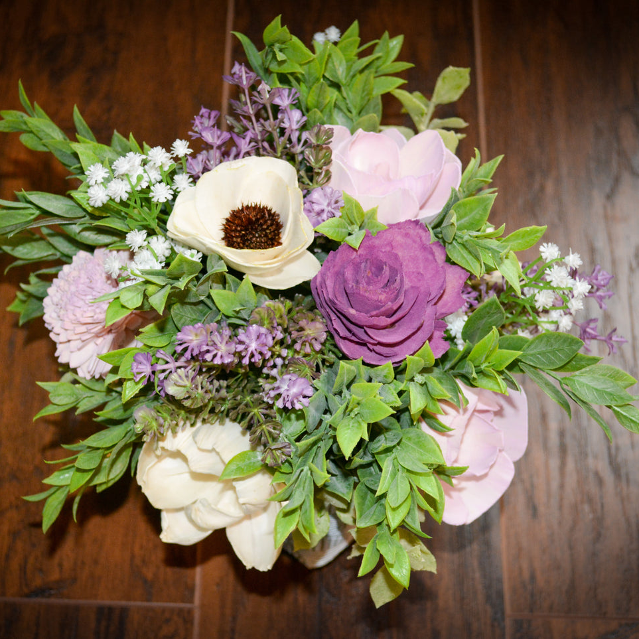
<question>How far does the camera sit from the cream colored flower located at (253,226)?</question>
<answer>40.0cm.</answer>
<question>Estimate how far the floral arrangement located at (300,312) lies from the purple rose located at (390,294) in the physical scene.</question>
<answer>5.0cm.</answer>
<question>Tell me which of the floral arrangement and point (578,472) is more distant from the lens.</question>
<answer>Point (578,472).</answer>
<question>Compute the norm of the vector from point (625,288) to the cream colored flower located at (253,226).</question>
<answer>34.7cm.</answer>
